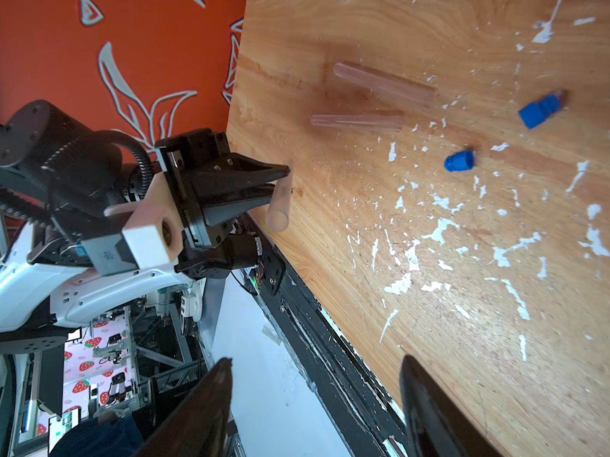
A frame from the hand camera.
| in-plane offset from the gripper axis to the blue stopper at pixel (459, 161) | Right 0.122 metres / up 0.033 metres. |
| TCP to the blue stopper at pixel (459, 161) along tool axis | 0.161 metres. |
